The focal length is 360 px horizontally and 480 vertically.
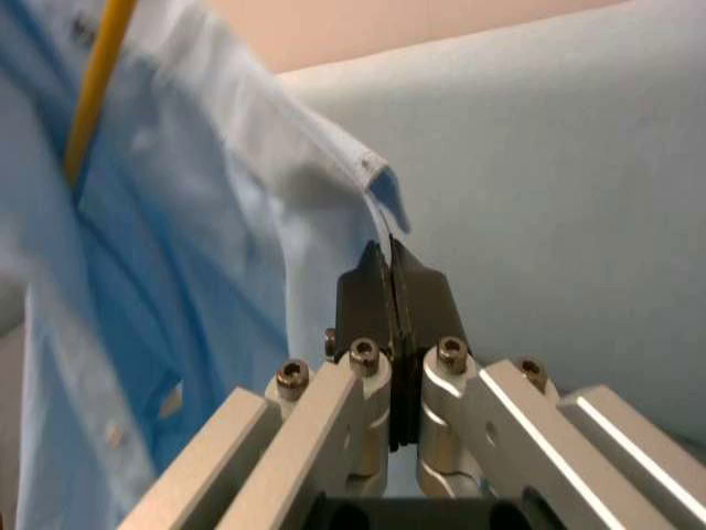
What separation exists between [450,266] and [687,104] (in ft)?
1.040

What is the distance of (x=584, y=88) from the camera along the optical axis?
399 millimetres

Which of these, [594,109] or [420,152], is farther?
[420,152]

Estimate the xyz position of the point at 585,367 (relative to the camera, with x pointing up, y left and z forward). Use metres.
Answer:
(-0.106, -0.334, 0.501)

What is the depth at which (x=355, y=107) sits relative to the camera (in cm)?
59.2

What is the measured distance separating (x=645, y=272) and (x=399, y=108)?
0.354m

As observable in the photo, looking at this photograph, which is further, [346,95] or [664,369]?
[346,95]

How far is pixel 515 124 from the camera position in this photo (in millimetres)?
454

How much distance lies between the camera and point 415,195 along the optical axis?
0.585 metres

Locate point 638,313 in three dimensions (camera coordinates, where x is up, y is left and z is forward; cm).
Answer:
(-4.2, -35.1, 43.0)

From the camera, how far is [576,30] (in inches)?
16.54

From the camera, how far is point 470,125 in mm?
493

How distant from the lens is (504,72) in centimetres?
45.6

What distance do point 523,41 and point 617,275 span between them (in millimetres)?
248

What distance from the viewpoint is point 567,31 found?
42.6cm

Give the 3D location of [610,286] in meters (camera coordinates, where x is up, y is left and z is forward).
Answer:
(-0.018, -0.325, 0.440)

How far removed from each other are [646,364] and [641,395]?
0.134ft

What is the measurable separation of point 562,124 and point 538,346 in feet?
0.817

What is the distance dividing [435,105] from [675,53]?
0.260m

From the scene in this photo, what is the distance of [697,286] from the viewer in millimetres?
381
